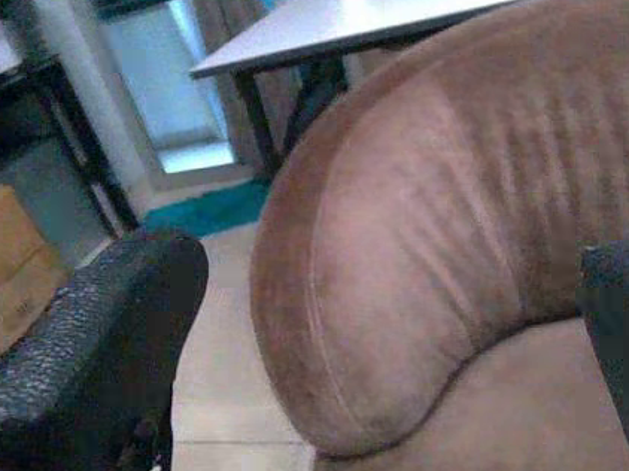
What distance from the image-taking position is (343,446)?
2.112 ft

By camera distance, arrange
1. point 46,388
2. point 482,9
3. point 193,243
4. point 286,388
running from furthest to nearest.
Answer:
point 482,9, point 286,388, point 193,243, point 46,388

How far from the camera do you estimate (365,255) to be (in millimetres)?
630

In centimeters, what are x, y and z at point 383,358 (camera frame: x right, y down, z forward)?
(7.2, 12.6, 62.8)

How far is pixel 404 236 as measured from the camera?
659 mm

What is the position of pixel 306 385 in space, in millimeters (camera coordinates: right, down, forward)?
(-7, 147, 606)

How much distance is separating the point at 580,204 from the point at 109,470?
700 millimetres

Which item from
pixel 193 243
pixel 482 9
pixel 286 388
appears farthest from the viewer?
pixel 482 9

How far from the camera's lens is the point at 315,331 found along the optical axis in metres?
0.598

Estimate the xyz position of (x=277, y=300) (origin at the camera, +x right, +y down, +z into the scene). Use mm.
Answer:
(-35, 64, 610)

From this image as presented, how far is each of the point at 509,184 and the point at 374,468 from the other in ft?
1.139

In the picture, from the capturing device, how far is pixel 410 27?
85.0 centimetres

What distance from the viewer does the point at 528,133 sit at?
0.685 meters

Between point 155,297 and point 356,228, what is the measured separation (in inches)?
21.95

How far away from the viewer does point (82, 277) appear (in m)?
0.079

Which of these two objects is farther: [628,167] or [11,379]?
[628,167]

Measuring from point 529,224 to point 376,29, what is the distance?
366 millimetres

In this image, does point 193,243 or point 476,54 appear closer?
point 193,243

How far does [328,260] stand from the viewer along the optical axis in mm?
615

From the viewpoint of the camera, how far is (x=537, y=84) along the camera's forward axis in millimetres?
685

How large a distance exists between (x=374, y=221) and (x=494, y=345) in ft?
0.779

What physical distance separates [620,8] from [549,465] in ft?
1.658

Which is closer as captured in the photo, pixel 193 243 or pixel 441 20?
pixel 193 243
